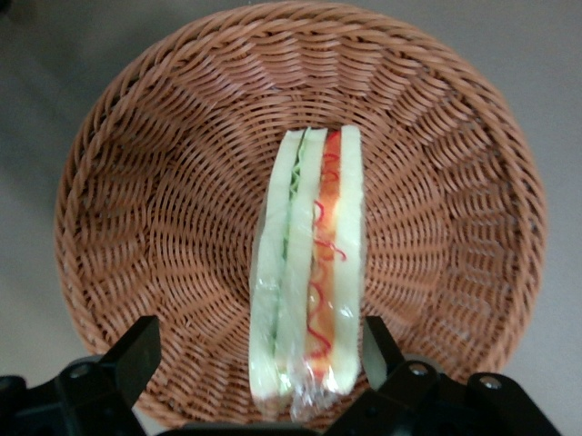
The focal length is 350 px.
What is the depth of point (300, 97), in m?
0.223
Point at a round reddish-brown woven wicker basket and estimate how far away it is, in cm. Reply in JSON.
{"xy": [165, 181], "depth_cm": 24.1}
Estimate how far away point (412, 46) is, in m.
0.180
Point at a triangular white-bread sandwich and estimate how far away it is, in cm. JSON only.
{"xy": [306, 283], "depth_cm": 16.8}
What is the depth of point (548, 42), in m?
0.237
